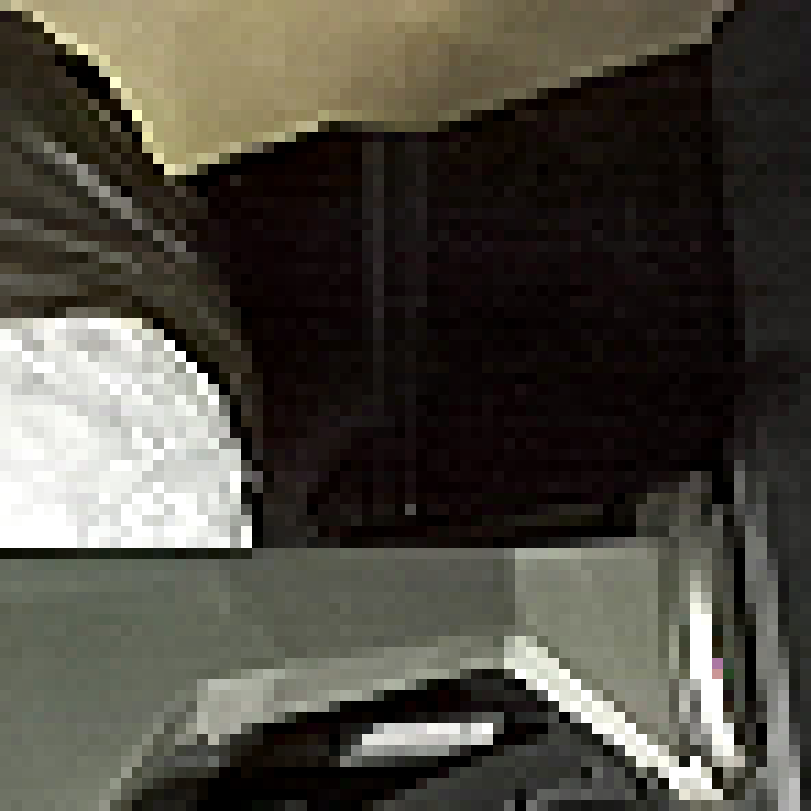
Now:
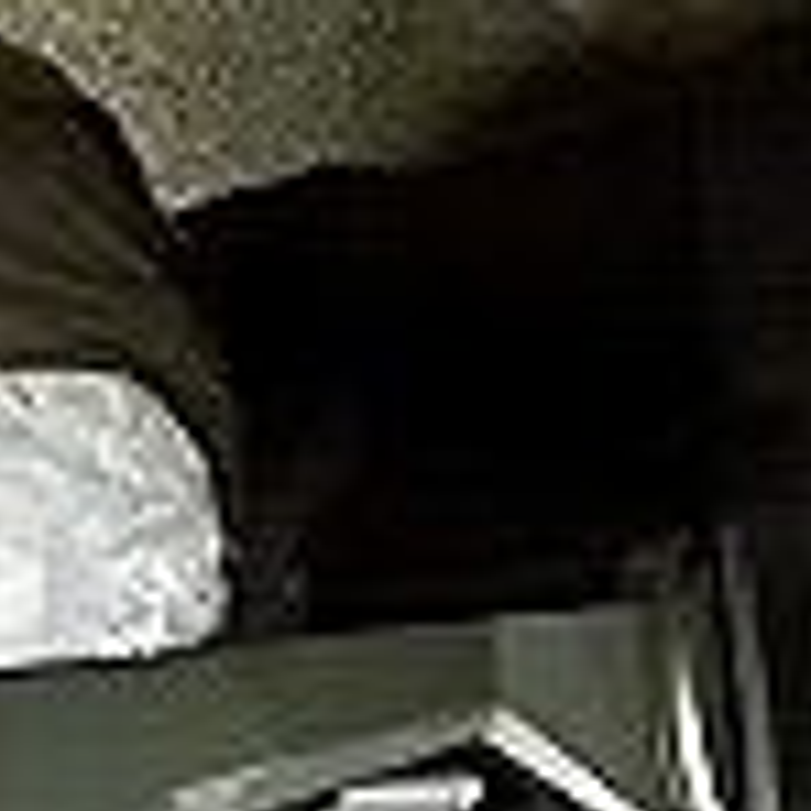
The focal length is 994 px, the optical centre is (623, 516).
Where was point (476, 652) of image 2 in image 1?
[495, 577]
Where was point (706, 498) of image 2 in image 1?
[720, 443]
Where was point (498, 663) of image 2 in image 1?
[517, 593]
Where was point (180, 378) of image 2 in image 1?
[192, 323]
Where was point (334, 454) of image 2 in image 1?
[349, 408]
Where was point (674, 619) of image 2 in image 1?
[691, 561]
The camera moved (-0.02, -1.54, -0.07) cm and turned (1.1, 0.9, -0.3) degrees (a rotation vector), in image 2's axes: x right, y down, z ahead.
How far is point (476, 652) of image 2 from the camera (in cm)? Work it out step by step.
Same point in image 1: (495, 577)
Lens distortion: small
With the camera's turn undone = (495, 577) rotated by (-1.1, -0.9, 0.3) degrees = (479, 596)
Shift in y = 596 - 652 = -56 px
Pixels from centre = 596 - 516 = 80 px
Depth = (focal length × move down - pixels from centre × move ahead) / shift = (994 × (-1.54) - 80 × (-0.07)) / (-56) = (-1530.76 - (-5.6)) / (-56) = -1525.16 / (-56) = 27.2 cm
